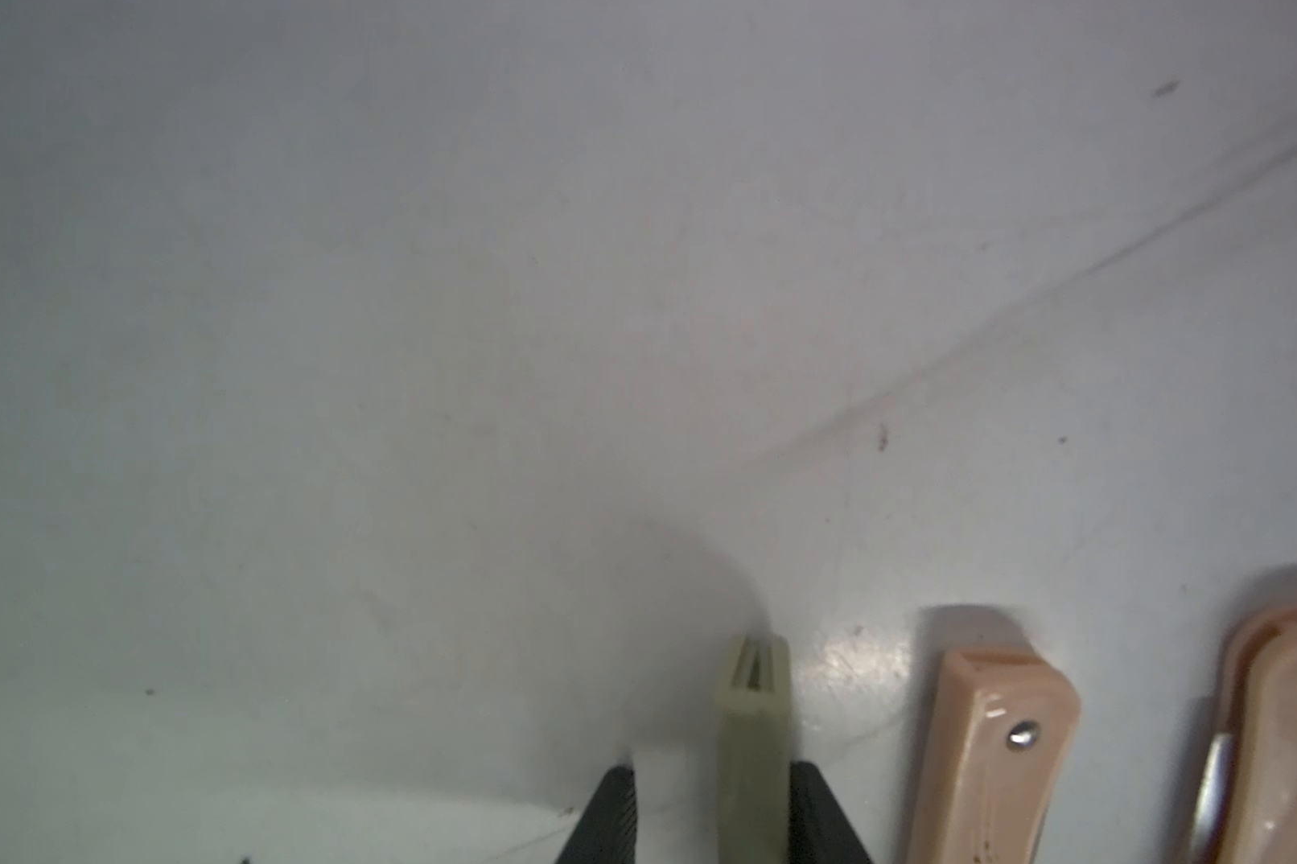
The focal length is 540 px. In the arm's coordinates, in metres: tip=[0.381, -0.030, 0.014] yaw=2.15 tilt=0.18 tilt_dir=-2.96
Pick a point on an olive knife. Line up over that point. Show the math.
Olive knife: at (754, 799)
Spot straight below the gripper: (691, 789)
Error right in the picture ≈ 0.008 m
Error up in the picture ≈ 0.015 m
Picture right, in the arm's axes = (cos(yaw), sin(yaw)) = (cos(2.15), sin(2.15)) = (-0.547, 0.837)
Picture up, in the arm's axes = (-sin(yaw), cos(yaw)) = (-0.837, -0.547)
Move = error right × picture right + error up × picture up = 0.008 × (-0.547, 0.837) + 0.015 × (-0.837, -0.547) = (-0.017, -0.002) m
Goal = tip + move = (0.381, -0.030) + (-0.017, -0.002) = (0.364, -0.032) m
Distance to move = √((-0.017)² + (-0.002)²) = 0.017 m
Already lined up (within 0.02 m)? 0.017 < 0.02, so yes
